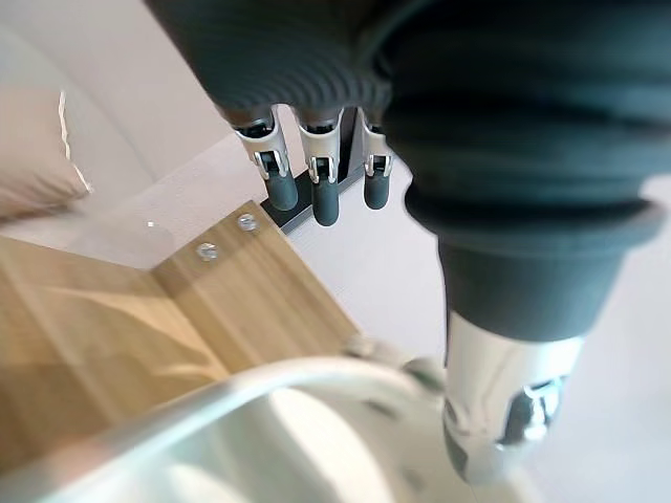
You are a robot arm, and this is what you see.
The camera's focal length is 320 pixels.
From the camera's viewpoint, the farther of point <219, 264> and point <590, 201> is point <219, 264>.
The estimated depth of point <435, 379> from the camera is 15.1 centimeters.
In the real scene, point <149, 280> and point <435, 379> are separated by 14.1 centimeters, point to point.
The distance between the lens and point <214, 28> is 6.1 centimeters.
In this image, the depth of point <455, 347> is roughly 6.9 centimeters.
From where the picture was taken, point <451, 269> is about 6.2 centimeters away.
